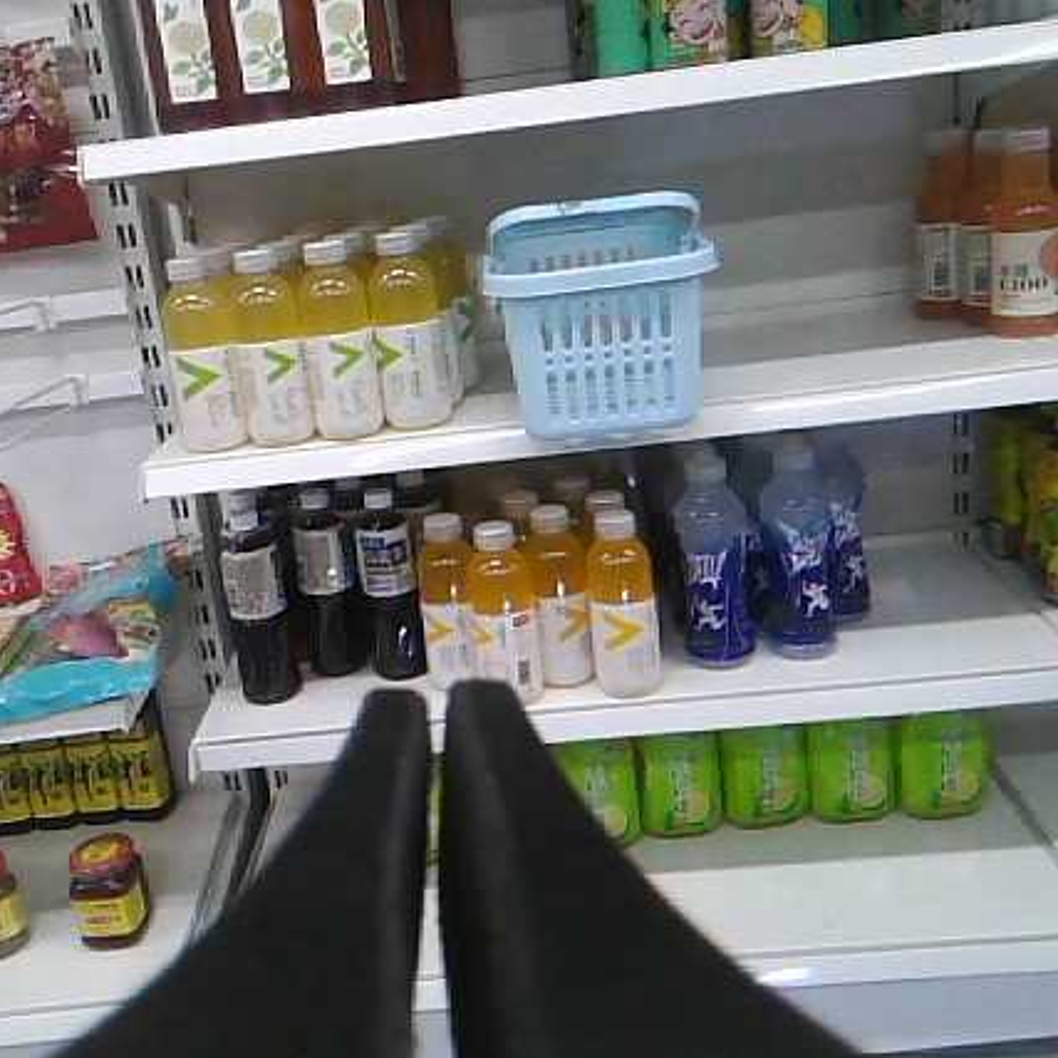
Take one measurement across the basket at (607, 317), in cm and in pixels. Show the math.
Actual span ≈ 16.4 cm
Edge pixels: (503, 328), (700, 308)
Span in the image = √((700 - 503)² + (328 - 308)²) = 198 px
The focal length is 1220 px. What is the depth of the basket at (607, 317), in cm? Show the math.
Distance = focal length · actual span / span in the image = 1220 · 16.4 / 198 = 101.1 cm
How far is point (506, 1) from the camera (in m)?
1.345
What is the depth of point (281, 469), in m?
1.147
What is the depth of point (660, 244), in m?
1.142
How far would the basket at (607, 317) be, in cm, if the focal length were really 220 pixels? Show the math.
Distance = focal length · actual span / span in the image = 220 · 16.4 / 198 = 18.2 cm
